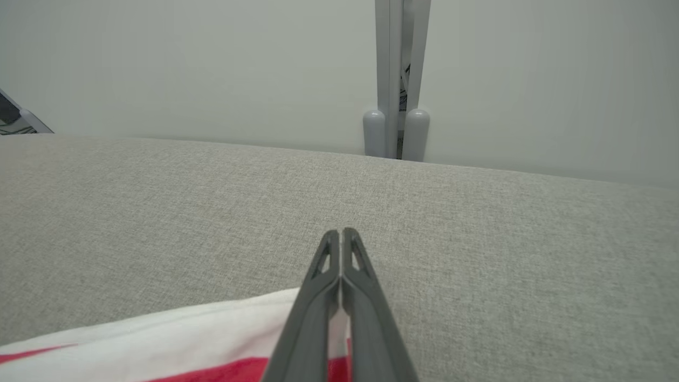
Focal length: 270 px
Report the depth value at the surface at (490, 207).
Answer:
approx. 15.9 centimeters
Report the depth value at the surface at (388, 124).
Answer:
approx. 29.9 centimeters
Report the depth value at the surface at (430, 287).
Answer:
approx. 13.0 centimeters
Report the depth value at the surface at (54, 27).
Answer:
approx. 37.1 centimeters
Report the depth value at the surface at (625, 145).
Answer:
approx. 25.2 centimeters
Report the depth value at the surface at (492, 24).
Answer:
approx. 21.2 centimeters
